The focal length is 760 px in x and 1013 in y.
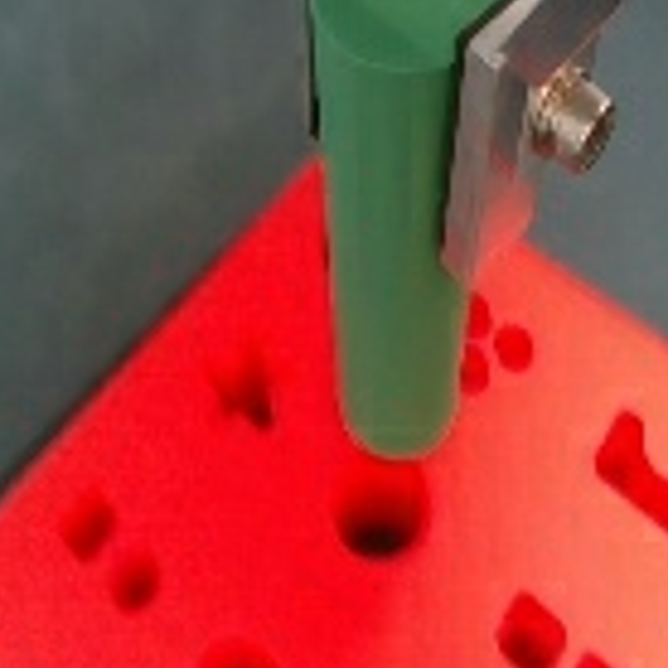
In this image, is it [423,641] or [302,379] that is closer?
[423,641]

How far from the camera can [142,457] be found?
0.289 m

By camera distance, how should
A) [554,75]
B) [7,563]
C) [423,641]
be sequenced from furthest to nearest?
1. [7,563]
2. [423,641]
3. [554,75]

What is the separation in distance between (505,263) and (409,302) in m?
0.183

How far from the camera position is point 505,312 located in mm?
311

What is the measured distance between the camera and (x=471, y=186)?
120 millimetres

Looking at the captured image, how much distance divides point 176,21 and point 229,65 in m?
0.031

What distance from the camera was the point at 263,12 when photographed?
404 millimetres

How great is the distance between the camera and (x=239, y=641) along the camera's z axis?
0.255 m

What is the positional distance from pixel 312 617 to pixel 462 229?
158 mm

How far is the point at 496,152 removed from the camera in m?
0.115

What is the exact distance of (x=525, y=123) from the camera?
116mm

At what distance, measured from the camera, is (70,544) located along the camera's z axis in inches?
11.05

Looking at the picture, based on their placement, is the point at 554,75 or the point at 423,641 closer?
the point at 554,75

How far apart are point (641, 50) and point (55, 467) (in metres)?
0.384

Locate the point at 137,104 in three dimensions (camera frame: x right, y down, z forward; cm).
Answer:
(-9.5, -8.4, 37.0)

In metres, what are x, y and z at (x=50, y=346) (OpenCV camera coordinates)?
(-0.129, 0.004, 0.351)

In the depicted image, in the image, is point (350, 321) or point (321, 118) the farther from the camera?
point (350, 321)

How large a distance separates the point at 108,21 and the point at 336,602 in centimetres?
23.5

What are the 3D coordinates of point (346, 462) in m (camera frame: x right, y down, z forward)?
(0.005, 0.036, 0.283)

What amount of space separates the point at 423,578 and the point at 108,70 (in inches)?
9.19

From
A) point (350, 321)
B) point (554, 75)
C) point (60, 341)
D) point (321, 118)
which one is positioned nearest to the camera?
point (554, 75)

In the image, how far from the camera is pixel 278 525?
0.273 meters
